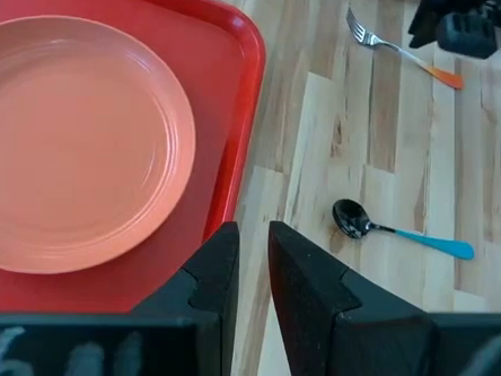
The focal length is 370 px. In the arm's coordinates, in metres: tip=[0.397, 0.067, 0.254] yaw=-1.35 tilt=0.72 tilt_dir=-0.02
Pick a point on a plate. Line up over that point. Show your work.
Plate: pixel (46, 139)
Where the gripper would land: (178, 287)
Offset right in the image ≈ -0.137 m
Offset up in the image ≈ 0.136 m
Image right, in the arm's axes = (cos(yaw), sin(yaw)) = (cos(-1.35), sin(-1.35)) = (0.219, -0.976)
Image up, in the arm's axes = (-sin(yaw), cos(yaw)) = (0.976, 0.219)
Move = offset right * image right + offset up * image up = -0.137 * (0.219, -0.976) + 0.136 * (0.976, 0.219) = (0.103, 0.163) m
Target = tip + move = (0.397, 0.067) + (0.103, 0.163) = (0.500, 0.230) m
Length of the move = sqrt(0.103^2 + 0.163^2) = 0.193 m
Lined up before moving (within 0.02 m)? 0.193 >= 0.02, so no
